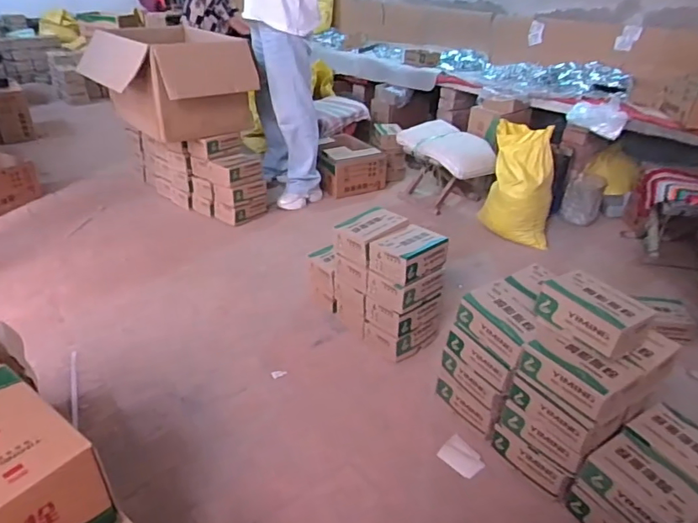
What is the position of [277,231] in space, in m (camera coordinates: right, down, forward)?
(-0.279, -0.117, 1.945)

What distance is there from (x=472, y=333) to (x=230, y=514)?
2.131ft

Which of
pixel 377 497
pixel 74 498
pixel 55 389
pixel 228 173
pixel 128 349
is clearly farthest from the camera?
pixel 228 173

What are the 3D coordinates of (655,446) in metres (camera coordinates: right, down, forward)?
(0.660, 0.399, 1.068)

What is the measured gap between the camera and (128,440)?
114.4 centimetres

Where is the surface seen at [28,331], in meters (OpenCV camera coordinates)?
(-0.957, 0.209, 1.480)

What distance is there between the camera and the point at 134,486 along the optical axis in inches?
41.29

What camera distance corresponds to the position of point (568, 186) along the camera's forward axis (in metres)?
2.283

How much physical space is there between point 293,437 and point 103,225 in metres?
1.375

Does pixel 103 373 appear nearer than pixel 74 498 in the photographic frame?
No

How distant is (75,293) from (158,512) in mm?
905

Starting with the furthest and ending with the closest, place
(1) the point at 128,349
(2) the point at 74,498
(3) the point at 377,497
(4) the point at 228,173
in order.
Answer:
1. (4) the point at 228,173
2. (1) the point at 128,349
3. (3) the point at 377,497
4. (2) the point at 74,498

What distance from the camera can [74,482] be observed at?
698mm

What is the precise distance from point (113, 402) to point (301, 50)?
1.436m

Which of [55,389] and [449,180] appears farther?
[449,180]

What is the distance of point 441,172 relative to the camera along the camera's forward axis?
241.6 centimetres

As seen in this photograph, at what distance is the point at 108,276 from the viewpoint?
5.698 ft

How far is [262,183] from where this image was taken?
7.093 ft

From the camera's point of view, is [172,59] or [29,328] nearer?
[29,328]

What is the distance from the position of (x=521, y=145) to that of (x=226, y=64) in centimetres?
118.5

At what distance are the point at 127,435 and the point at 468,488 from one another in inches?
31.13

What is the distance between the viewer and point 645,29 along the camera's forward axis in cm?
204.5

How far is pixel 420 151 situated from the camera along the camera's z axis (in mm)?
2237
